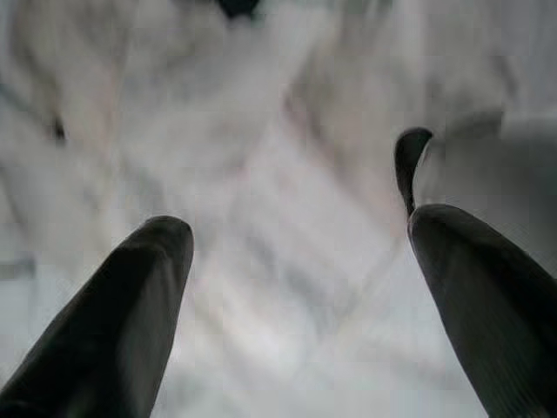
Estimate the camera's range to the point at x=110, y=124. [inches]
Roughly 30.3 inches.

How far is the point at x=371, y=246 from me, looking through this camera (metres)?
Roughly 0.604 metres.

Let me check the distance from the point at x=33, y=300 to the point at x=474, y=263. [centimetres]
Roughly 106.9 centimetres.

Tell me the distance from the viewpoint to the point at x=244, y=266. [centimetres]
Roughly 67.7 centimetres.

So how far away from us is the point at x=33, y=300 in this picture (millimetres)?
Roughly 882 millimetres.

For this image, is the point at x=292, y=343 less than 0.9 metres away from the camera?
Yes.

